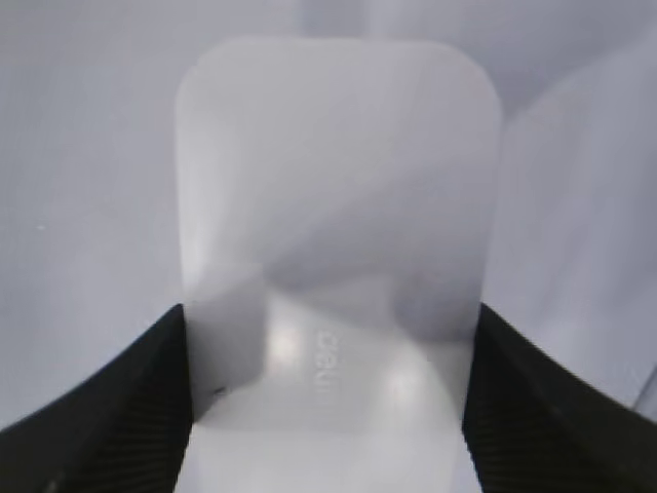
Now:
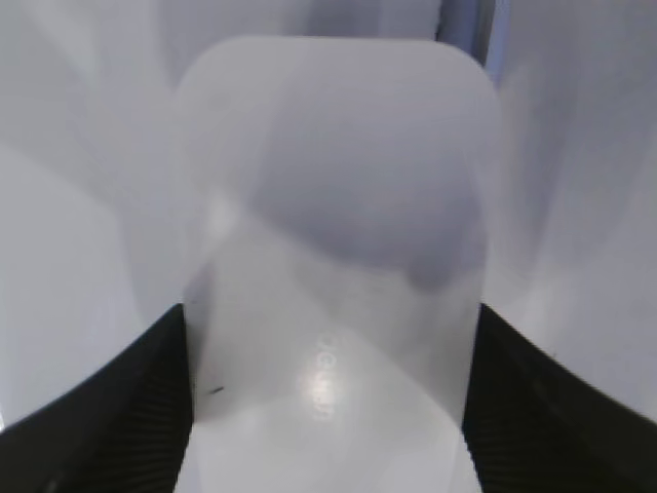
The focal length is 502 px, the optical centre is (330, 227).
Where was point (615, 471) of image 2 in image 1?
on the gripper
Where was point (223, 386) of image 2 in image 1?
moved
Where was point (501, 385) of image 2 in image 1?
on the gripper
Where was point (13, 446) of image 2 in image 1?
on the gripper
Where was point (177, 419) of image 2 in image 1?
on the gripper
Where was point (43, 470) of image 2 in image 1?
on the gripper
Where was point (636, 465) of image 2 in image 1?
on the gripper
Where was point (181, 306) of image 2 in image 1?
on the gripper
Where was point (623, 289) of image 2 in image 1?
out of view
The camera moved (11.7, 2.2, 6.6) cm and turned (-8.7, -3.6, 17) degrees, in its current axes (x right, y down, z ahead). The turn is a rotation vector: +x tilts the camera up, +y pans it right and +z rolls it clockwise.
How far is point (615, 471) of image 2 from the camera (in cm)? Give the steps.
In image 1: it moves with the camera, so can't triangulate
Estimated depth ≈ 5.9 cm
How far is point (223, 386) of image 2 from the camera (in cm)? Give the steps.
In image 1: it moved, so can't triangulate
Estimated depth ≈ 10.9 cm
